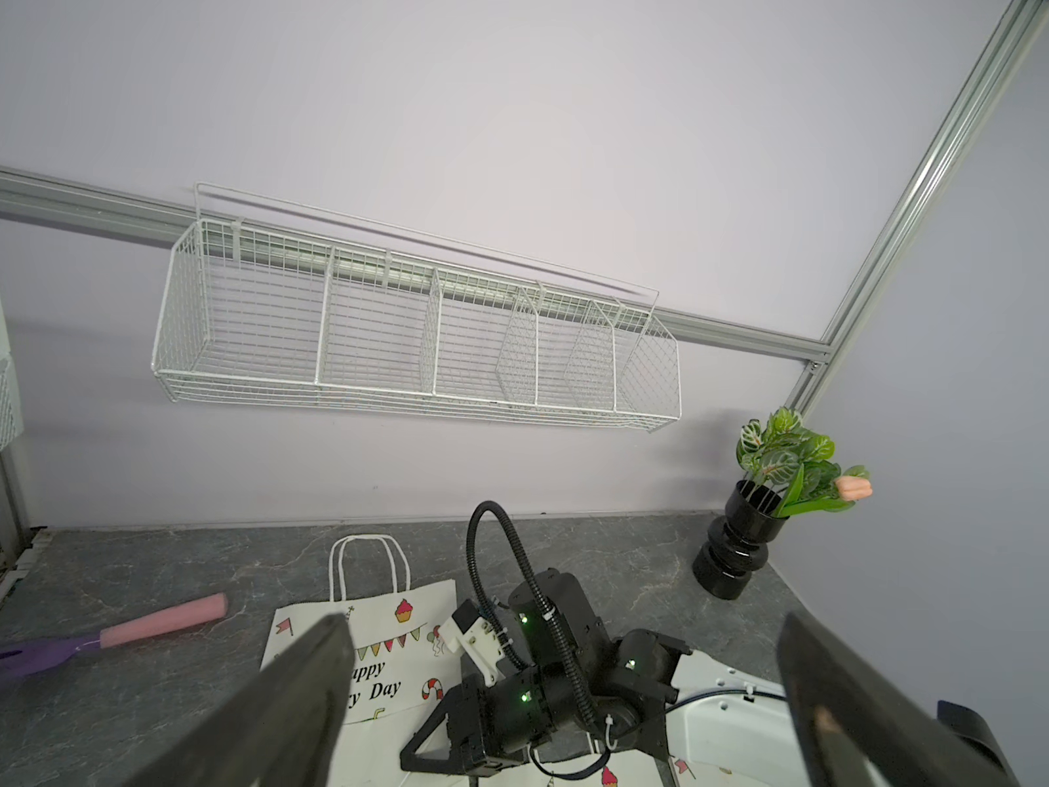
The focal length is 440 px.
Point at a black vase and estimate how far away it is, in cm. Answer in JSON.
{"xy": [732, 555], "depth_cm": 74.0}
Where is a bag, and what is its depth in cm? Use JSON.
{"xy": [404, 676], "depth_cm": 51.2}
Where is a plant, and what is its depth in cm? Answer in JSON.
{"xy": [784, 454], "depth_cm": 71.2}
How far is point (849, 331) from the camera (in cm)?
83.3
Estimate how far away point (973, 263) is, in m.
0.688
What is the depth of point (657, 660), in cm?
36.4
